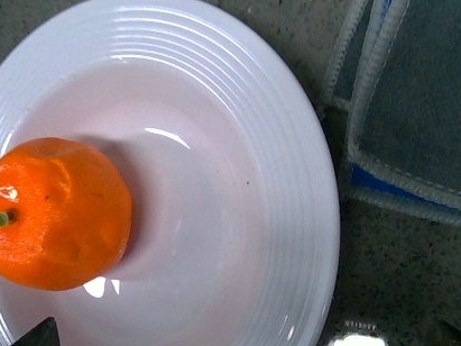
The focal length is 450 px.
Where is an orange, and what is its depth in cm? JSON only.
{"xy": [53, 216], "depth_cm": 18.7}
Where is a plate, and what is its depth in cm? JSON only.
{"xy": [285, 179], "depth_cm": 17.0}
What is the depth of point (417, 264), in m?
0.180
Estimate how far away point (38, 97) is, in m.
0.232
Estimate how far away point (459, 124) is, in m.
0.164
